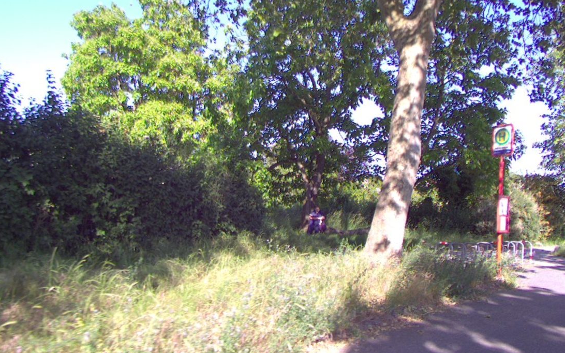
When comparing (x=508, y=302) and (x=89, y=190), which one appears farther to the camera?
(x=89, y=190)

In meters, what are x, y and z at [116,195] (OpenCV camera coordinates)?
(-3.97, 0.44, 11.97)

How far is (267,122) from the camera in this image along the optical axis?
21.6 metres

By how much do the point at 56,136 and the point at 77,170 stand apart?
808mm

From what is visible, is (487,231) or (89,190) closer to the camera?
(89,190)

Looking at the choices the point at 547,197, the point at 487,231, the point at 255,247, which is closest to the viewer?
the point at 255,247

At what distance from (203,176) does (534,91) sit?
853cm

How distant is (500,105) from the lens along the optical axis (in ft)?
67.7

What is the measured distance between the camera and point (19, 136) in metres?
9.33

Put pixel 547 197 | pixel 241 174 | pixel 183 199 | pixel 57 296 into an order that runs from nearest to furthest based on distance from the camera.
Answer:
pixel 57 296 → pixel 183 199 → pixel 241 174 → pixel 547 197

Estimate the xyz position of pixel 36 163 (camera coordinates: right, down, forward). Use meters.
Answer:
(-4.46, -0.24, 8.99)

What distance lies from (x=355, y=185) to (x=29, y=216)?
2029cm

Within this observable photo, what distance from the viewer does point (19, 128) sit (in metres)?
9.44

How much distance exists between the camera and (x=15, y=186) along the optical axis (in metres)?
8.78

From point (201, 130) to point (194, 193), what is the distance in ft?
68.3

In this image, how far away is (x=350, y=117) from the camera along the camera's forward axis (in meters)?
26.8

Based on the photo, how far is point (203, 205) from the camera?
1233 cm

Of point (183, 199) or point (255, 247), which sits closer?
point (183, 199)

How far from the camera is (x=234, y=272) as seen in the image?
19.1 ft

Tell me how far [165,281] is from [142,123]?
984 inches

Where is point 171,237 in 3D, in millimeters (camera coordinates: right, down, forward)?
(-2461, 1282, 11059)

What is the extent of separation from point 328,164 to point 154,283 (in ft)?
64.1

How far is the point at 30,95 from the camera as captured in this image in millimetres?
10082
